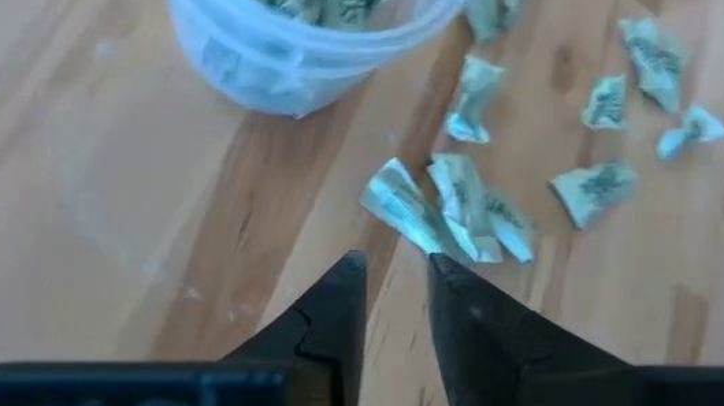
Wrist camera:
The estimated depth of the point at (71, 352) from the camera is 15.3 centimeters.
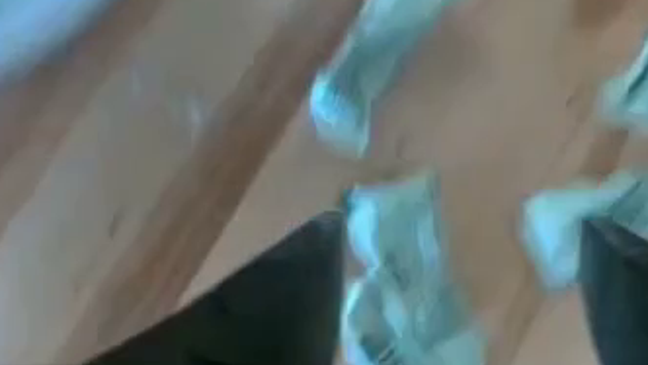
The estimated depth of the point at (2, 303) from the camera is 16.4 centimeters.
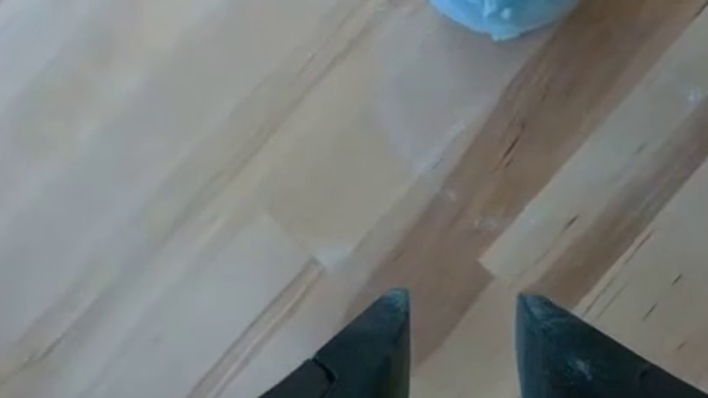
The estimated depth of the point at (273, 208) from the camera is 25.9 centimeters.
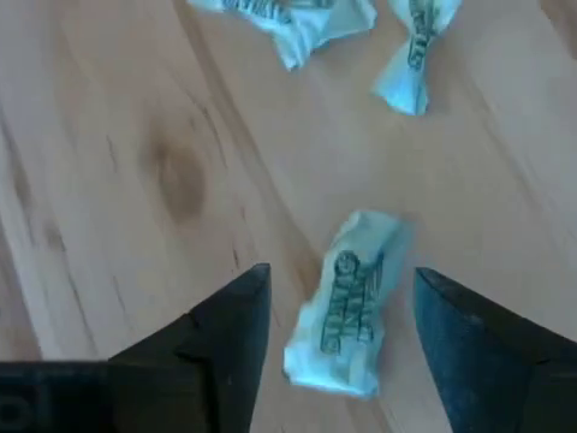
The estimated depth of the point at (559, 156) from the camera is 13.9 centimeters.
